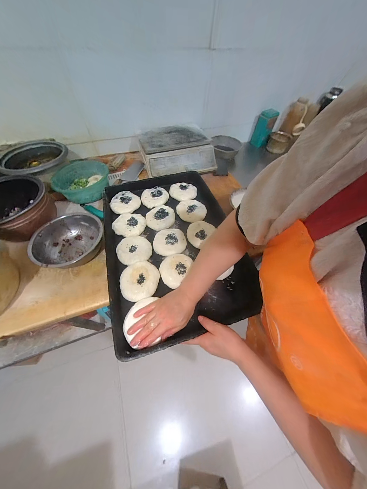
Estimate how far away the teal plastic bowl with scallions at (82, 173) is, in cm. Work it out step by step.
Endpoints: (50, 182), (109, 182)
True size ≈ 23.4 cm
Size in the image = 109 - 50 = 59 px
Focal length ≈ 160 px
Distance from the camera = focal length · true size / size in the image = 160 · 23.4 / 59 = 63.5 cm
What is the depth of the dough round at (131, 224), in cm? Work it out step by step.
Endpoints: (112, 224), (146, 224)
True size ≈ 12.1 cm
Size in the image = 146 - 112 = 34 px
Distance from the camera = focal length · true size / size in the image = 160 · 12.1 / 34 = 56.9 cm
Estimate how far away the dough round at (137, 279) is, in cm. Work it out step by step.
Endpoints: (137, 262), (137, 301)
True size ≈ 11.2 cm
Size in the image = 301 - 262 = 39 px
Distance from the camera = focal length · true size / size in the image = 160 · 11.2 / 39 = 45.9 cm
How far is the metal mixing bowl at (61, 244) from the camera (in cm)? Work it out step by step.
Endpoints: (29, 241), (101, 241)
True size ≈ 22.7 cm
Size in the image = 101 - 29 = 72 px
Distance from the camera = focal length · true size / size in the image = 160 · 22.7 / 72 = 50.4 cm
